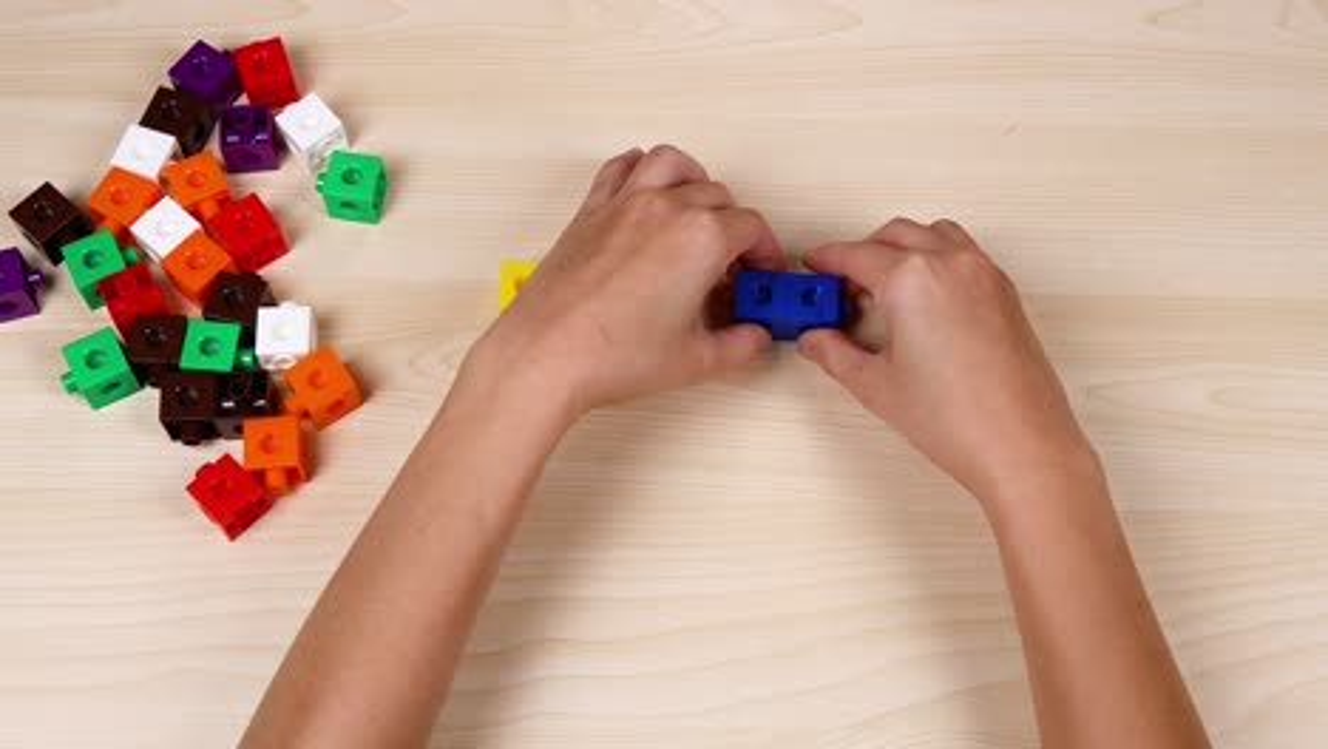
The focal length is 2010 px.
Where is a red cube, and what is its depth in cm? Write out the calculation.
Position in the image: (228, 495)
Endpoints: (202, 466), (253, 520)
Span in the image = sqrt((253 - 202)**2 + (520 - 466)**2) = 74 px
True span ~ 2.6 cm
Depth = focal length * true span / span in the image = 2010 * 2.6 / 74 = 70.6 cm
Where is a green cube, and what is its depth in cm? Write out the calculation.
Position in the image: (97, 370)
Endpoints: (75, 341), (123, 398)
Span in the image = sqrt((123 - 75)**2 + (398 - 341)**2) = 75 px
True span ~ 2.7 cm
Depth = focal length * true span / span in the image = 2010 * 2.7 / 75 = 72.4 cm
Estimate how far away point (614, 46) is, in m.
0.80
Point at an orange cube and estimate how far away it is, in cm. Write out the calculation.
Position in the image: (322, 390)
Endpoints: (299, 361), (341, 415)
Span in the image = sqrt((341 - 299)**2 + (415 - 361)**2) = 68 px
True span ~ 2.4 cm
Depth = focal length * true span / span in the image = 2010 * 2.4 / 68 = 70.9 cm
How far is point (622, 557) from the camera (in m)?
0.70
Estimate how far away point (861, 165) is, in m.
0.78
